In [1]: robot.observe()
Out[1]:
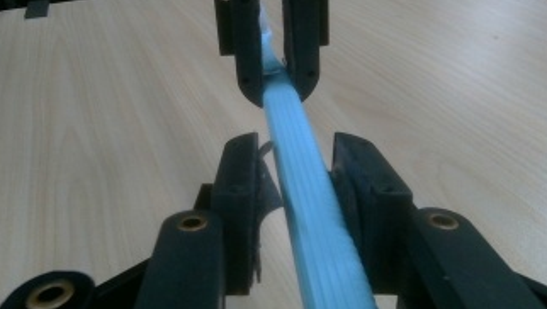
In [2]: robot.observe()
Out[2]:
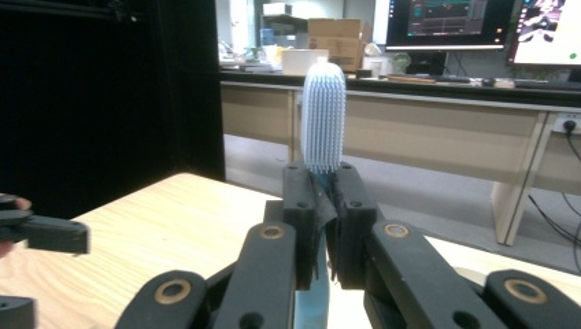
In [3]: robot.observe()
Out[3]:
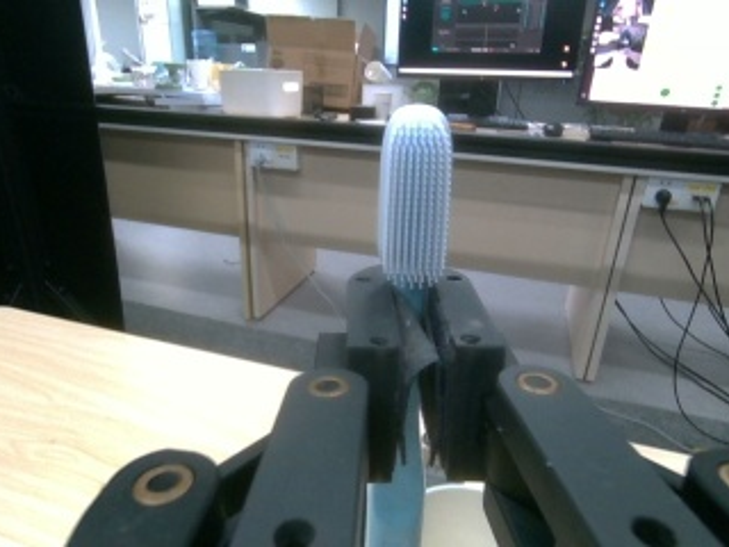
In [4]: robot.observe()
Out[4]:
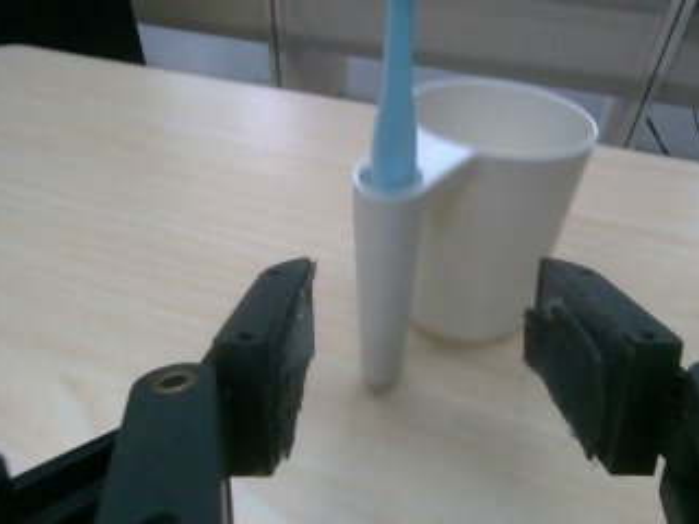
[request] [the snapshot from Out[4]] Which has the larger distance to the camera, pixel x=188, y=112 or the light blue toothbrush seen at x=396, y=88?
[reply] Pixel x=188, y=112.
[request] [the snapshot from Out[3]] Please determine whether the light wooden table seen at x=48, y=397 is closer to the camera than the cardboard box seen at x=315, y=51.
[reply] Yes.
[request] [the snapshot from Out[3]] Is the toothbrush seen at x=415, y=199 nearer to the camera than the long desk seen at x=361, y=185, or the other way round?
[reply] The toothbrush is nearer.
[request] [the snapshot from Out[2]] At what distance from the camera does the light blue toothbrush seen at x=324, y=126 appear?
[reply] It's 9.0 cm away.
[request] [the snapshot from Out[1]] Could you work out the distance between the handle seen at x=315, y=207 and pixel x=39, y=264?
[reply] About 14.0 cm apart.
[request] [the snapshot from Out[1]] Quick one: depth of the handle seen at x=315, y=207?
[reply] Maybe 8.5 cm.
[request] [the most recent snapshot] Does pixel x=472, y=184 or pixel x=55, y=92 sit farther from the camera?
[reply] Farther: pixel x=55, y=92
